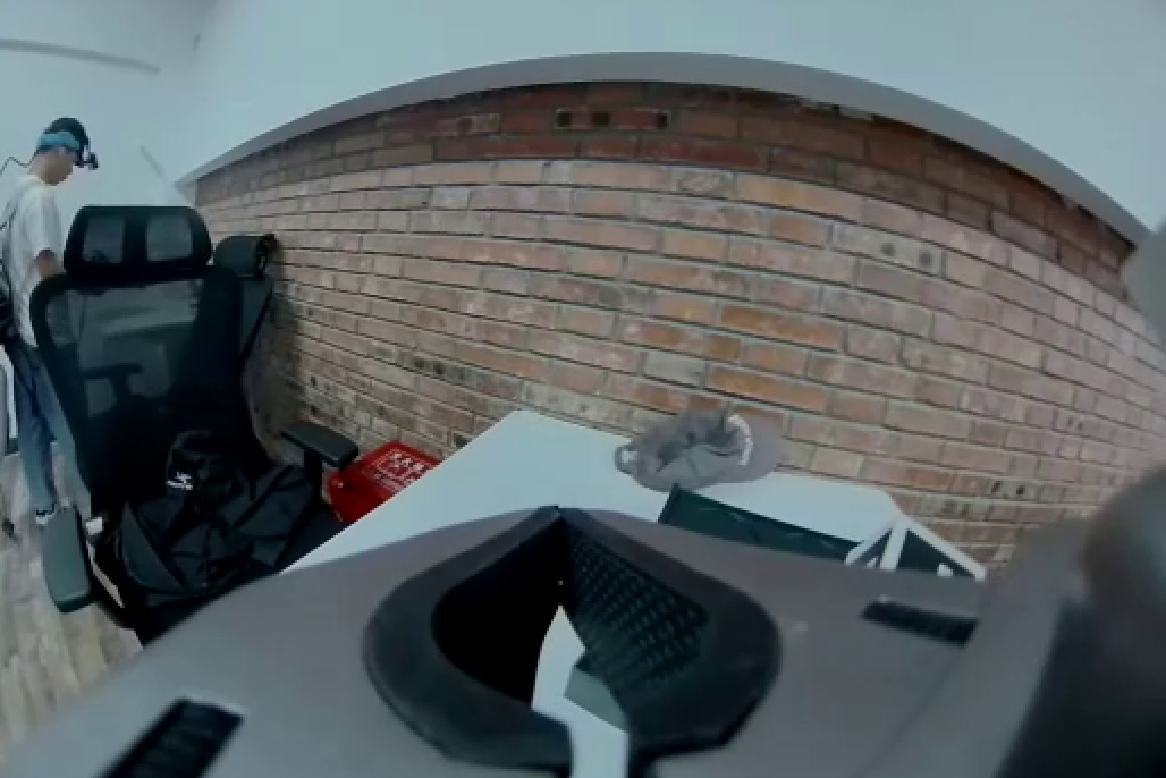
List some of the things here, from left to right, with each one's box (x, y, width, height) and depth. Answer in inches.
- black mesh office chair: [213, 234, 64, 129], 36.8 in
- red box: [329, 442, 111, 82], 30.8 in
- gray cloth: [615, 408, 168, 84], 19.5 in

